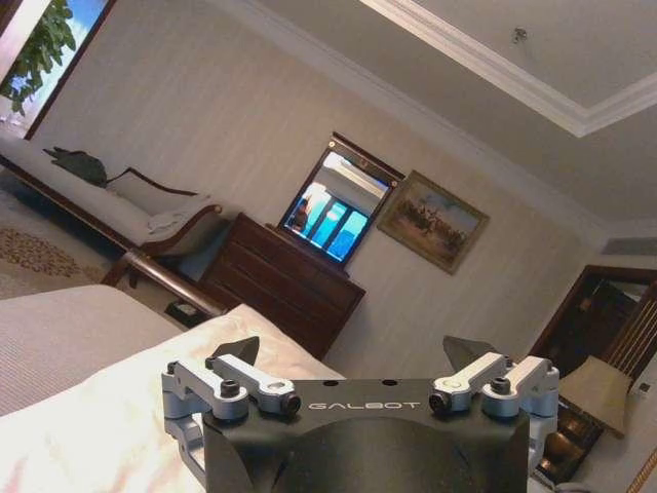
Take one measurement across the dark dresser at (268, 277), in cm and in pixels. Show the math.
Actual size ≈ 110.9 cm
Edge pixels: (220, 249), (345, 322)
Apparent size = √((345 - 220)² + (322 - 249)²) = 145 px
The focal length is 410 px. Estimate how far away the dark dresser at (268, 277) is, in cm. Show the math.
Distance from the camera = focal length · actual size / apparent size = 410 · 110.9 / 145 = 313.6 cm
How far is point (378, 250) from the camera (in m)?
3.577
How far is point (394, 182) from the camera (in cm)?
352.7
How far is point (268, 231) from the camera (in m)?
3.105
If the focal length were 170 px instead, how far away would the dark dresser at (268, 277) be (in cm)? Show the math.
Distance from the camera = focal length · actual size / apparent size = 170 · 110.9 / 145 = 130.0 cm
